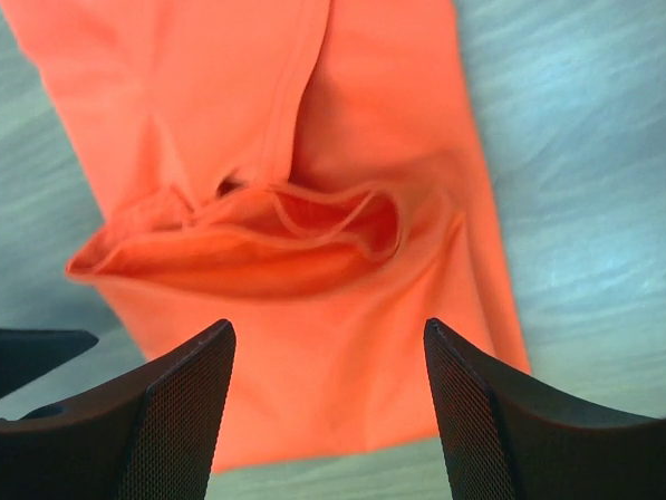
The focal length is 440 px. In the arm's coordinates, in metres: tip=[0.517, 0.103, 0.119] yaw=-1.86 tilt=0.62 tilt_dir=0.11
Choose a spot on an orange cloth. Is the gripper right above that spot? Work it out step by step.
Orange cloth: pixel (349, 229)
Spot straight below the gripper: (374, 262)
Gap right in the image ~ -0.013 m
Gap up in the image ~ 0.016 m
Image right, in the arm's axes = (cos(yaw), sin(yaw)) = (cos(-1.86), sin(-1.86)) = (-0.285, -0.958)
Image up, in the arm's axes = (-sin(yaw), cos(yaw)) = (0.958, -0.285)
Move = gap right * image right + gap up * image up = -0.013 * (-0.285, -0.958) + 0.016 * (0.958, -0.285) = (0.019, 0.008) m
Goal = tip + move = (0.517, 0.103) + (0.019, 0.008) = (0.536, 0.111) m
Length of the move = sqrt(0.019**2 + 0.008**2) = 0.021 m
Lined up (within 0.02 m)? 0.021 >= 0.02, so no
